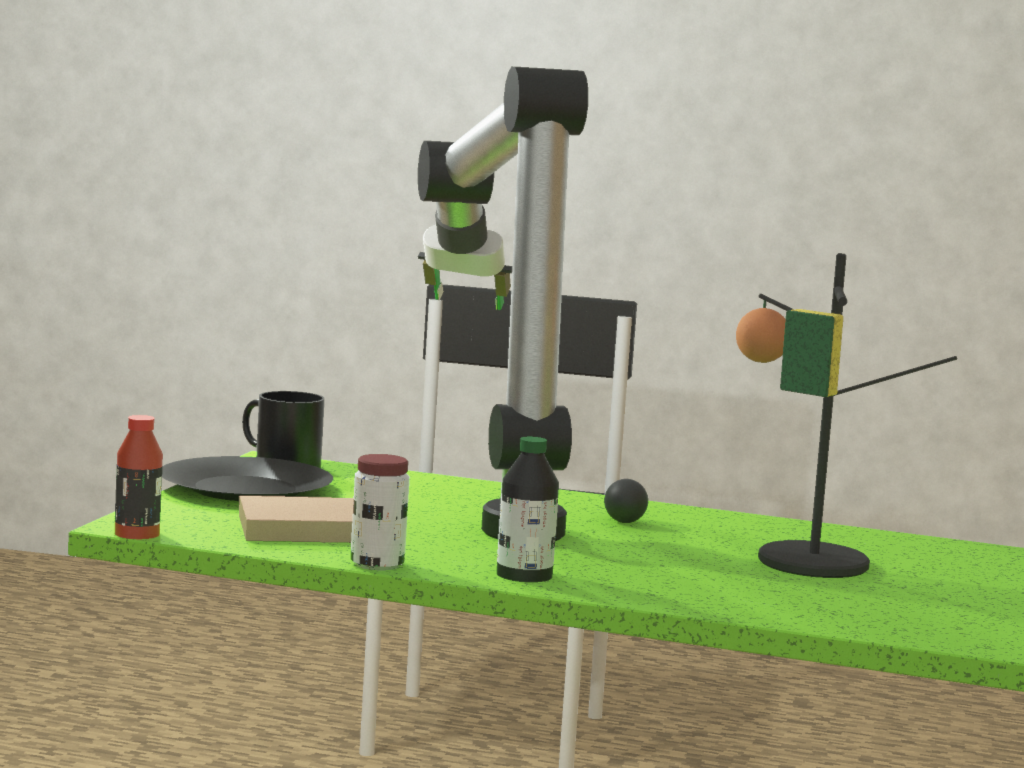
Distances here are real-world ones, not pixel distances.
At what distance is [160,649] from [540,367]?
7.421 feet

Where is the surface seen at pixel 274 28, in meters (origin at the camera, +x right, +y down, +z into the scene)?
(-0.554, -0.830, 5.086)

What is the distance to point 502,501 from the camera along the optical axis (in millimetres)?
2470

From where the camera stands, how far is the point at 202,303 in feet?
17.130

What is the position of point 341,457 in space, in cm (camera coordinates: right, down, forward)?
(-40.8, 17.6, 521.7)

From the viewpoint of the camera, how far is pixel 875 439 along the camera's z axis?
16.333 ft

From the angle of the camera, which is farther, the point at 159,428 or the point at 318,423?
the point at 159,428

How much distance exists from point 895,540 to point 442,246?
0.711 m

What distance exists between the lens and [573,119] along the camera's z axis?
2612 mm

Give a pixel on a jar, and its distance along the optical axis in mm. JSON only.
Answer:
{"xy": [380, 512], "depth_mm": 2456}

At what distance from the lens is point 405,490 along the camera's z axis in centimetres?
246.9

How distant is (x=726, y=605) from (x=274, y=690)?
2183 millimetres

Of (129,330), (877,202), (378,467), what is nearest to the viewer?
(378,467)

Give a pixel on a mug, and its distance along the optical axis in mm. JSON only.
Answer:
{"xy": [287, 426], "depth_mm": 2931}

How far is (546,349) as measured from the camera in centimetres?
263.6

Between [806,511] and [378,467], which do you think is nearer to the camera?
[378,467]

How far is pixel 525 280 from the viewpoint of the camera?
8.624ft

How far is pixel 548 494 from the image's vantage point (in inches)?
96.61

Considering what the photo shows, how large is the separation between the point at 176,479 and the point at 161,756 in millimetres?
1355
